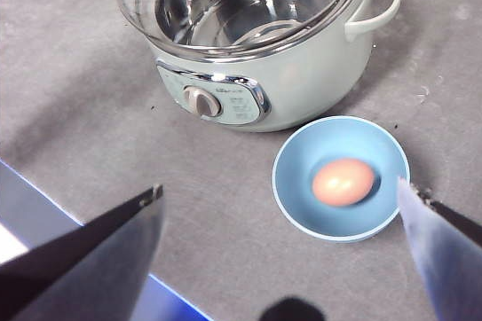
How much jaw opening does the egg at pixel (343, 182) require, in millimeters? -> A gripper closing on the egg at pixel (343, 182) needs an opening of about 59 millimeters.
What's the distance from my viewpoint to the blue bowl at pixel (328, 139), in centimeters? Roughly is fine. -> The distance from the camera to the blue bowl at pixel (328, 139) is 40 centimeters.
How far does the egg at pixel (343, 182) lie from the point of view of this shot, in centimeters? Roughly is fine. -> The range from the camera to the egg at pixel (343, 182) is 37 centimeters.
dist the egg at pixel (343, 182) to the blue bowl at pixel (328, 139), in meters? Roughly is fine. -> The distance separating the egg at pixel (343, 182) and the blue bowl at pixel (328, 139) is roughly 0.05 meters.
